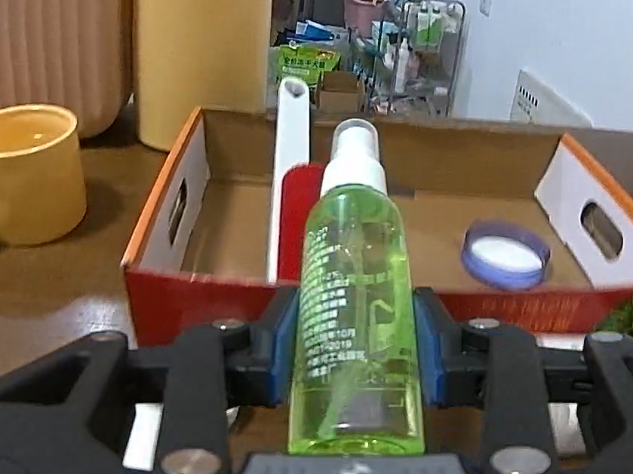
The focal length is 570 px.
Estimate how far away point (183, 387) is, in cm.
7.8
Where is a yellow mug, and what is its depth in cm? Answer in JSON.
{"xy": [17, 175], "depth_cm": 34.1}
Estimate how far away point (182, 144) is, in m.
0.387
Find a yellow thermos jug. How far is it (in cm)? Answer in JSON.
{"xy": [206, 21], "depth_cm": 48.9}
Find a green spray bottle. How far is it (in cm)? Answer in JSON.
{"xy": [357, 300], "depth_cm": 13.2}
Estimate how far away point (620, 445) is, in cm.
6.0
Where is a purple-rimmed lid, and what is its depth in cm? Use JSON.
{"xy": [505, 255], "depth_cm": 42.0}
